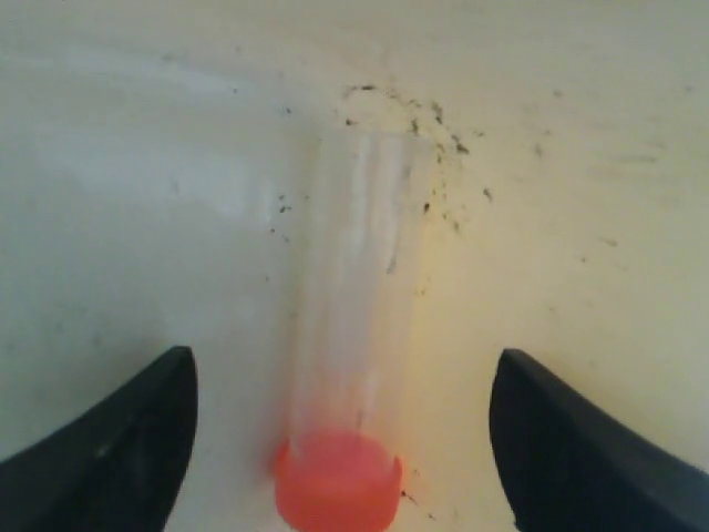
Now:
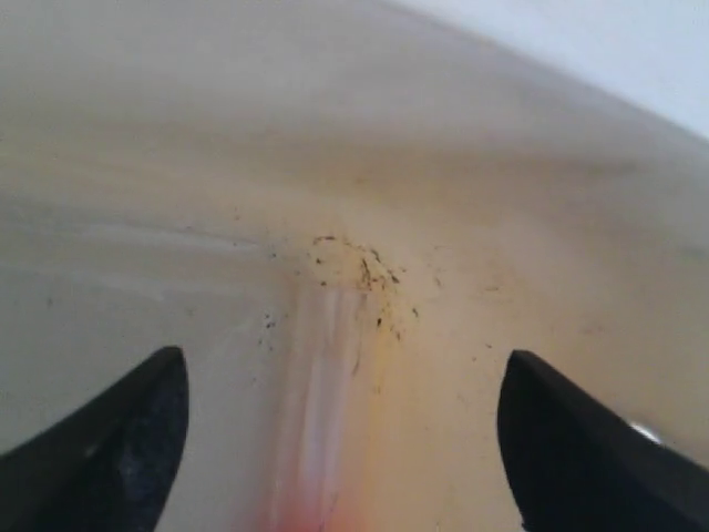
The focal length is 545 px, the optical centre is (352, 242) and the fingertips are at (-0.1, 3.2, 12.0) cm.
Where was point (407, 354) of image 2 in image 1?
[467, 249]
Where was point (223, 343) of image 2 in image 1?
[222, 232]
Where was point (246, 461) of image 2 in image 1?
[256, 378]
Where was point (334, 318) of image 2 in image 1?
[363, 200]
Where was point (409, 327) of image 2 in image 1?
[475, 215]
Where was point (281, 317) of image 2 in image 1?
[298, 197]
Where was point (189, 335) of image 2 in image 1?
[178, 222]
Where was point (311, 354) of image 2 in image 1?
[335, 246]
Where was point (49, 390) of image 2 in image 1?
out of view
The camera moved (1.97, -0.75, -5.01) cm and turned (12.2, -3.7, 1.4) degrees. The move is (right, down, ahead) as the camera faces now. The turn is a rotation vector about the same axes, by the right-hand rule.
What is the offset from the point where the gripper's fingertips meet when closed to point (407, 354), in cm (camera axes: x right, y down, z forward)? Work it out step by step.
In image 1: (467, 249)
Lens distortion: small
With the camera's turn undone = (467, 249) rotated by (-12.2, 3.7, -1.4) degrees = (510, 365)
Parallax in x = 510 - 407 = 103 px
Pixels from centre = 510 - 352 = 158 px
Depth = (focal length * move right - pixels from centre * move ahead) / parallax = (545 * 1.97 - 158 * (-5.01)) / 103 = (1073.65 - (-791.58)) / 103 = 1865.23 / 103 = 18.1 cm
Right of the camera = (x - centre x) * depth / focal length = (407 - 352) * 18.1 / 545 = 1.8 cm
Down from the camera = (y - centre y) * depth / focal length = (354 - 242) * 18.1 / 545 = 3.7 cm
From the fingertips = (right, down, depth) - fingertips = (1.8, 3.7, 18.1) - (-0.1, 3.2, 12.0) = (1.9, 0.5, 6.1) cm
Between the fingers? no
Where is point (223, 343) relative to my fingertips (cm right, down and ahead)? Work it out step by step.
In image 1: (222, 232)
Lens distortion: small
With the camera's turn undone = (222, 232) rotated by (-12.2, 3.7, -1.4) degrees = (258, 352)
Parallax in x = 258 - 223 = 35 px
Pixels from centre = 258 - 352 = -94 px
Depth = (focal length * move right - pixels from centre * move ahead) / parallax = (545 * 1.97 - (-94) * (-5.01)) / 35 = (1073.65 - 470.94) / 35 = 602.71 / 35 = 17.2 cm
Right of the camera = (x - centre x) * depth / focal length = (223 - 352) * 17.2 / 545 = -4.1 cm
Down from the camera = (y - centre y) * depth / focal length = (343 - 242) * 17.2 / 545 = 3.2 cm
From the fingertips = (right, down, depth) - fingertips = (-4.1, 3.2, 17.2) - (-0.1, 3.2, 12.0) = (-4.0, 0.0, 5.2) cm
Between the fingers? no
